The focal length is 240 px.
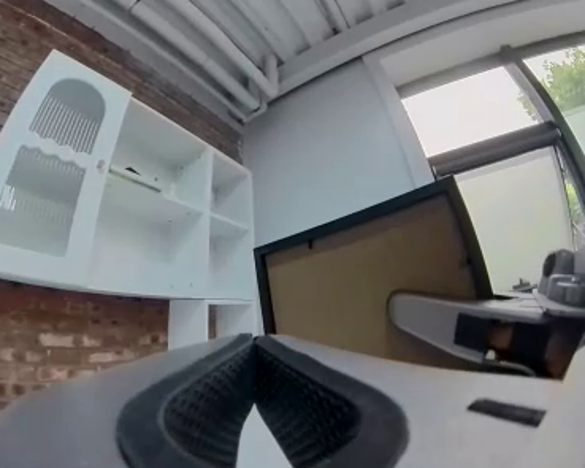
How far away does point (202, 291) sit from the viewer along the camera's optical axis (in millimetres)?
786

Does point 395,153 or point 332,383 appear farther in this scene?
point 395,153

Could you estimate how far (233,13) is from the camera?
3.834 ft

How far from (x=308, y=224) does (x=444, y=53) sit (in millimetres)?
1600

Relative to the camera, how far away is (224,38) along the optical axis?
1.005 m

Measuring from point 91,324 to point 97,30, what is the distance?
146.8 cm

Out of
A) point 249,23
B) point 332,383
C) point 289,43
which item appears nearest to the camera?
point 332,383

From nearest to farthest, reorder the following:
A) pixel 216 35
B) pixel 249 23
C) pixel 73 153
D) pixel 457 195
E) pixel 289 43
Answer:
pixel 457 195, pixel 73 153, pixel 216 35, pixel 249 23, pixel 289 43

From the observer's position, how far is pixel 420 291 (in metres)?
0.159

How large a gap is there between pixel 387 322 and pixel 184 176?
105.1 centimetres

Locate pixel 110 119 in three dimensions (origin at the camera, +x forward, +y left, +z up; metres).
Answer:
(0.548, 0.540, 0.346)

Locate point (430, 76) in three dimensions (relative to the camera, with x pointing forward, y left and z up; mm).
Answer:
(1550, -1102, 1181)

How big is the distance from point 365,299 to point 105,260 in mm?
874

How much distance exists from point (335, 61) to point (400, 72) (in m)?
0.487

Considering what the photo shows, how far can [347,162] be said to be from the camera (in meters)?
1.361

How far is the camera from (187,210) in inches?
32.72

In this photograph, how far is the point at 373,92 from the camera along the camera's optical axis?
4.464 feet

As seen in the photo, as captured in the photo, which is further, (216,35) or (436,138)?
(436,138)

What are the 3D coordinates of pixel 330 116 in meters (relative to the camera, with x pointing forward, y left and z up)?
(1.485, -0.266, 0.769)

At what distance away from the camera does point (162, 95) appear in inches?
45.15

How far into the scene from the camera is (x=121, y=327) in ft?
2.444

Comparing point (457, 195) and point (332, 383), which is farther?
point (457, 195)

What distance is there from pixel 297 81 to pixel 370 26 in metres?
0.656
